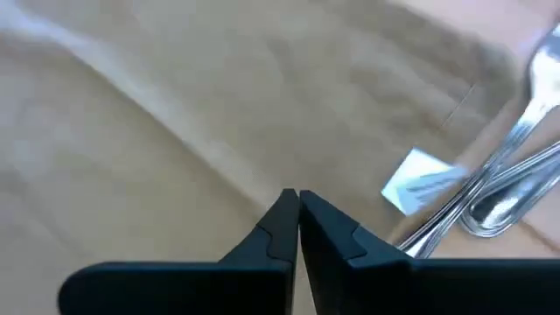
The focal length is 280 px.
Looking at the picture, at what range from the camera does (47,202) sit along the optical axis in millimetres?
204

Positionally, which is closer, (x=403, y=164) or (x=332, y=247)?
(x=332, y=247)

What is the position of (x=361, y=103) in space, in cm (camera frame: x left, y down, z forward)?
(-4.1, -2.7, 14.1)

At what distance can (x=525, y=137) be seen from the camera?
0.123 m

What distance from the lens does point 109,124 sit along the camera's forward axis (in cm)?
18.5

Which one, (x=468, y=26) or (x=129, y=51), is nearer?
(x=468, y=26)

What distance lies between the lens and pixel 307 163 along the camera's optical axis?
5.91 inches

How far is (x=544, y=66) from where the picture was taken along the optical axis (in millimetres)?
119

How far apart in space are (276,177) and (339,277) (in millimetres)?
97

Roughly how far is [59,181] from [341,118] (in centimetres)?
19.9

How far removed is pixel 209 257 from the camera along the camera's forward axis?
169 millimetres

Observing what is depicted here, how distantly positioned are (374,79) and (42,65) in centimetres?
22.4

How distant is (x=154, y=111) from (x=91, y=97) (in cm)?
5.1

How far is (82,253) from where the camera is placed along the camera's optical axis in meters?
0.197

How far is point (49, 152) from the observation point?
20.1cm

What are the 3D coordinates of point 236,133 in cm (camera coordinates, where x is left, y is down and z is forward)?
(2.4, -1.4, 16.1)

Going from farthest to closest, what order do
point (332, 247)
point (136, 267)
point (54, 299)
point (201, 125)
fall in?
point (54, 299)
point (201, 125)
point (332, 247)
point (136, 267)

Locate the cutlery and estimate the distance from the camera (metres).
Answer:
(499,189), 0.126 metres
